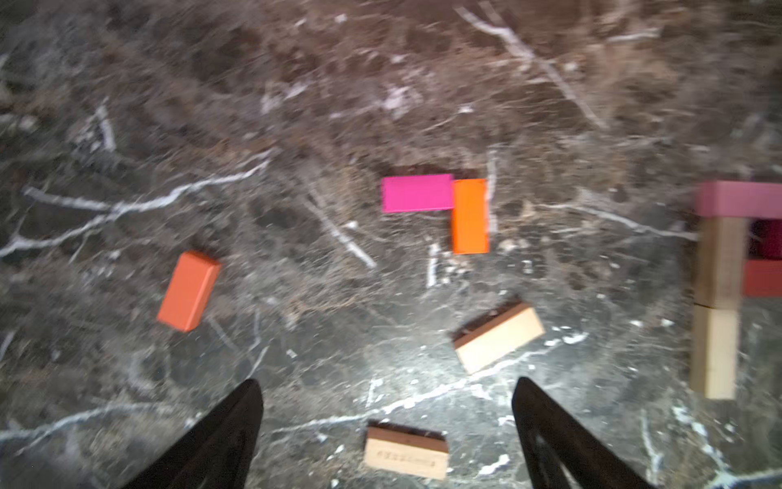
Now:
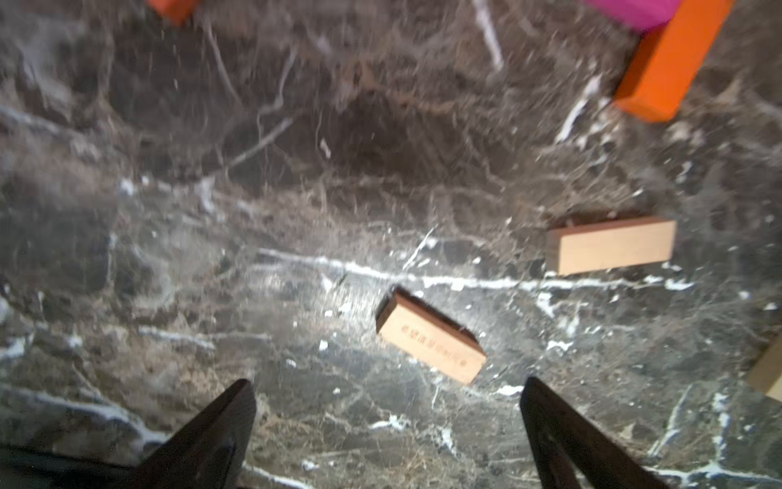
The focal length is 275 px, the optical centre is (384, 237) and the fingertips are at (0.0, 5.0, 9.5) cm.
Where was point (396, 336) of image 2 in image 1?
[376, 461]
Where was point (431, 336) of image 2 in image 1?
[400, 452]
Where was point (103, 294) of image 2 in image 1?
out of view
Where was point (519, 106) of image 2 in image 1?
[395, 280]
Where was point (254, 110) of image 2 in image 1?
[246, 349]
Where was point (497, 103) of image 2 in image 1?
[380, 284]
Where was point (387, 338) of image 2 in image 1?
[371, 465]
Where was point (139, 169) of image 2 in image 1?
[194, 409]
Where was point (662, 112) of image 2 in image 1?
[479, 251]
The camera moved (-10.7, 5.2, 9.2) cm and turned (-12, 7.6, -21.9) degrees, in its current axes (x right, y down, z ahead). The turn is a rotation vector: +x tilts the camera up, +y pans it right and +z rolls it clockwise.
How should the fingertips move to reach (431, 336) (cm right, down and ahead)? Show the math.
In image 1: (400, 452)
Lens distortion: small
Corrected for the turn = (400, 452) rotated by (12, -7.6, 21.9) degrees = (302, 361)
Disparity in x = 302 - 431 = -129 px
Pixels from centre = 302 - 384 = -82 px
Depth = (focal length * move right - pixels from centre * move ahead) / disparity = (275 * (-10.7) - (-82) * 9.2) / (-129) = (-2942.5 - (-754.4)) / (-129) = -2188.1 / (-129) = 17.0 cm
Right of the camera: about 2.9 cm
Down from the camera: about 5.7 cm
From the fingertips = (right, down, depth) - fingertips = (2.9, 5.7, 17.0) - (0.0, 5.0, 9.5) = (2.9, 0.7, 7.5) cm
Between the fingers? no
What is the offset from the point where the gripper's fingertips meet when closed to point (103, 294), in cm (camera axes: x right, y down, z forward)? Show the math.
In image 1: out of view, so can't triangulate
Estimated depth: about 17.1 cm
Right of the camera: about -17.6 cm
Down from the camera: about 3.3 cm
From the fingertips = (right, down, depth) - fingertips = (-17.6, 3.3, 17.1) - (0.0, 5.0, 9.5) = (-17.6, -1.7, 7.6) cm
Between the fingers? no
